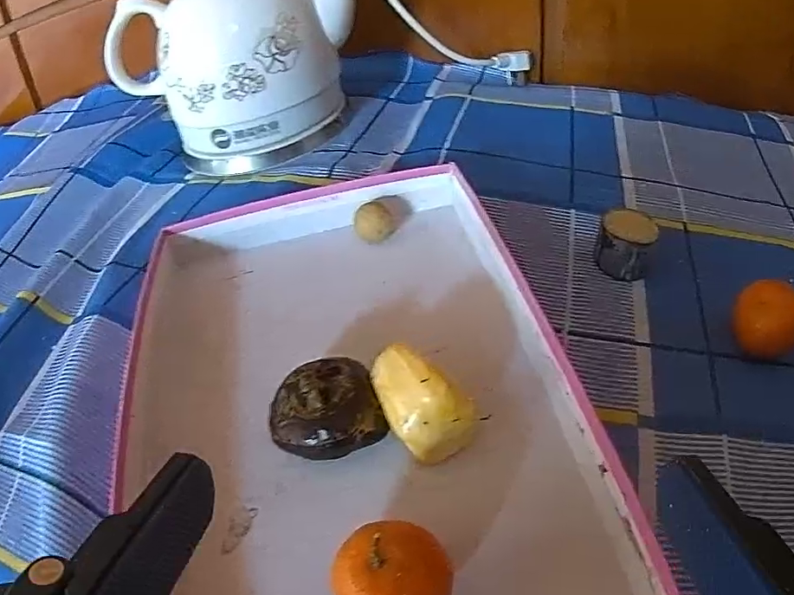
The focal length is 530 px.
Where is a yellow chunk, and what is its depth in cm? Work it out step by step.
Pixel: (426, 404)
Edge pixels: (374, 360), (463, 449)
Span in pixels = sqrt((463 - 374)**2 + (449 - 360)**2) = 126 px
Physical span ~ 5.0 cm
Depth = focal length * physical span / span in pixels = 530 * 5.0 / 126 = 21.0 cm
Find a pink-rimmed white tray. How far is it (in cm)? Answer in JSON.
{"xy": [518, 290], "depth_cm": 23.9}
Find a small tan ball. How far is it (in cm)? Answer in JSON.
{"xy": [374, 221], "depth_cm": 29.8}
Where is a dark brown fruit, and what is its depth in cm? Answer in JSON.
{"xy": [320, 408], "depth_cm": 19.9}
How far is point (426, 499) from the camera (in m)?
0.198
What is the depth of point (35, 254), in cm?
33.4
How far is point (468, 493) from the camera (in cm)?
19.8
